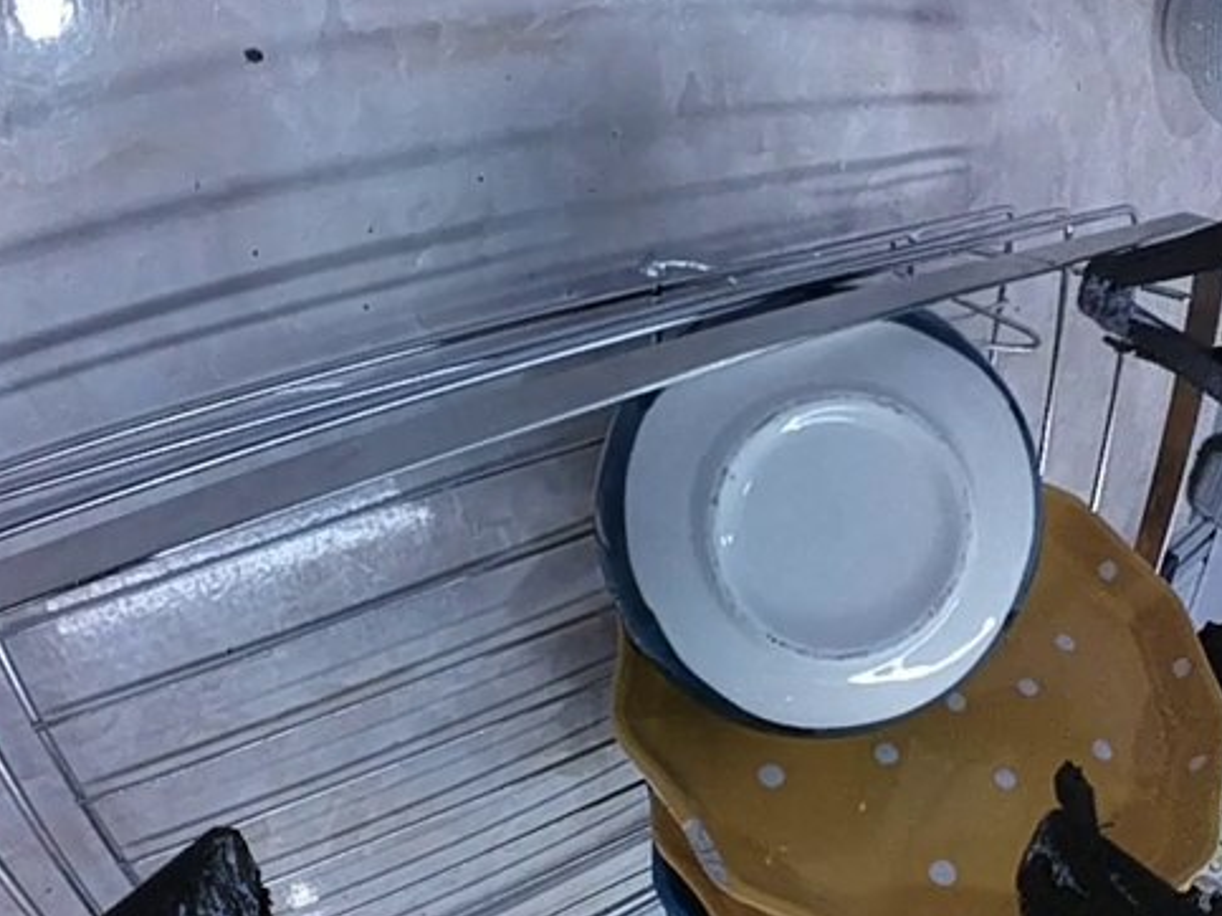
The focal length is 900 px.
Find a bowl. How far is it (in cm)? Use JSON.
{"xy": [818, 509], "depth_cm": 18.1}
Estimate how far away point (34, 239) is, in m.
0.174
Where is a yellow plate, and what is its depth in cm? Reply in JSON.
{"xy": [881, 841], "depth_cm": 20.5}
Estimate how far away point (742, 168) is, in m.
0.278
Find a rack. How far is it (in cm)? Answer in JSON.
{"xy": [297, 611], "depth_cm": 24.9}
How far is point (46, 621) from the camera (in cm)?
20.6
